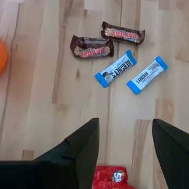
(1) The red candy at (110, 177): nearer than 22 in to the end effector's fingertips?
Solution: Yes
